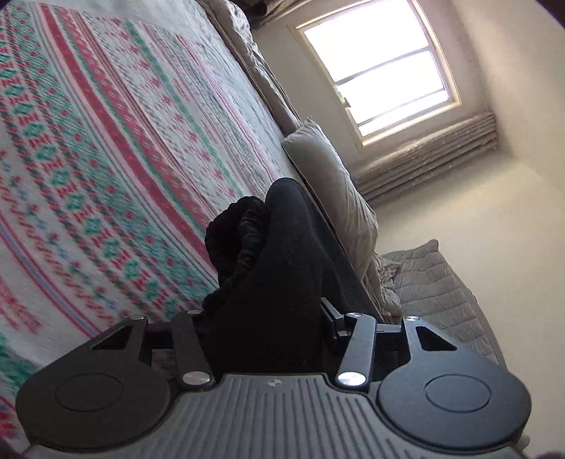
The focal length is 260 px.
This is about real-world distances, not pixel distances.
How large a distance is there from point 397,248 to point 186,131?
7.286 ft

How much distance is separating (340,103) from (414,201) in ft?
4.047

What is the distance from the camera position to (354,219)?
97.6 cm

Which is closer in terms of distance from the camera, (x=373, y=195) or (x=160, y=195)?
(x=160, y=195)

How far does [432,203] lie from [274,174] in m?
2.341

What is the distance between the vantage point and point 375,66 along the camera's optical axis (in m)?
1.985

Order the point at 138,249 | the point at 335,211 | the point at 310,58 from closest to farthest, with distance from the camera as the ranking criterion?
the point at 138,249
the point at 335,211
the point at 310,58

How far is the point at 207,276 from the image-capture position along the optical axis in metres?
0.205

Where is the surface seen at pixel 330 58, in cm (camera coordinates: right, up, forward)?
(53.4, 172.1, 198.2)

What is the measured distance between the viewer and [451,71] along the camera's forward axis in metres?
1.823

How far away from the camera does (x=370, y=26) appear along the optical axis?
1.731m

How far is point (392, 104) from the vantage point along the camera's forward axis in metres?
2.221

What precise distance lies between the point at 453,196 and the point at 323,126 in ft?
4.766

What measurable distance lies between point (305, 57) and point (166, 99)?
228.6 cm

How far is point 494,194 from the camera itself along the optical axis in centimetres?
181.5

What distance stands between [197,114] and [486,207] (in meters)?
2.509

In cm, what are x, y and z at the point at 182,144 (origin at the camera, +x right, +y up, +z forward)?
(-9.2, 10.1, 24.6)

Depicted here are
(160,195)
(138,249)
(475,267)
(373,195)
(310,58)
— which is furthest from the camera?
(373,195)

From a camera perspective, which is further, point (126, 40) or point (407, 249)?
point (407, 249)

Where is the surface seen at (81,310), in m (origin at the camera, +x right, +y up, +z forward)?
(-0.093, -0.033, 0.101)

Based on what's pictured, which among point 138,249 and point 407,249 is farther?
point 407,249

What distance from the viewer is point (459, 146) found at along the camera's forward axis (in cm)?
215.6

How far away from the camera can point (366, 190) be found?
8.372 feet
